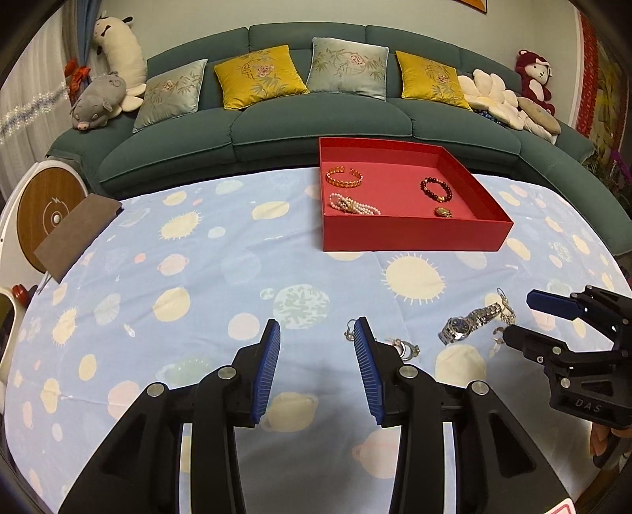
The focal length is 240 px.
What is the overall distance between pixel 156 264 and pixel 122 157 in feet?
3.05

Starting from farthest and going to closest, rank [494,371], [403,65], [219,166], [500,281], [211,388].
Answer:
[403,65]
[219,166]
[500,281]
[494,371]
[211,388]

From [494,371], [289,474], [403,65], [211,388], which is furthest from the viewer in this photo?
[403,65]

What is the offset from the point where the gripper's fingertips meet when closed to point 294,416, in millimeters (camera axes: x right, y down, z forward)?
(-17, 75, 23)

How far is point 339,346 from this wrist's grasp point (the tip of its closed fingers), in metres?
0.07

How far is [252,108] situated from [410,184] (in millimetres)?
862

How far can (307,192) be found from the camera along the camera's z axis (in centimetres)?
35.0

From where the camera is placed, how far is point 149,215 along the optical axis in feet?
1.10

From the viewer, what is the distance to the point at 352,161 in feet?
1.38

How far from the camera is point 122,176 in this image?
2.489 ft

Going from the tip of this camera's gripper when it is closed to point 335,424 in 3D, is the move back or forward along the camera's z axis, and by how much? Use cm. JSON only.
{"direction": "forward", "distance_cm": 1.9}

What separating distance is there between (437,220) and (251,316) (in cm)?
20.7

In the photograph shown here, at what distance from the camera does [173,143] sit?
752 millimetres

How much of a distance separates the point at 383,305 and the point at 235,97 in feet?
3.87

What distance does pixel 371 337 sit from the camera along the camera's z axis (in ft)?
0.33

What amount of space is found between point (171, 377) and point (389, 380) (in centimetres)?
18.6

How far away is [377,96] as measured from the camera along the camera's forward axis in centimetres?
100.6

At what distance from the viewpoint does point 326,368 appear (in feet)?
0.59

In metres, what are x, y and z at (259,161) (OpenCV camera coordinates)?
(-0.229, -0.412, 0.889)

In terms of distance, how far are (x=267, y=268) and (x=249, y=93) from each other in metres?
1.09

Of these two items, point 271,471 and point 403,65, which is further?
point 403,65

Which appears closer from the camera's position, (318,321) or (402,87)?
(318,321)

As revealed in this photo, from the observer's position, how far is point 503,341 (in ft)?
0.59

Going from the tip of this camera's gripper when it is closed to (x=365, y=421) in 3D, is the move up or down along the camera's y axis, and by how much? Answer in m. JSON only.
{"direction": "down", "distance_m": 0.078}

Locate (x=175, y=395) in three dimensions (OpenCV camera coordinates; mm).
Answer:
(-51, 46, 68)

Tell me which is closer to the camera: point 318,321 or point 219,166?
point 318,321

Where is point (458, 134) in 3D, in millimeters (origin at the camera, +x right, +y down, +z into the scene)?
(601, -563, 811)
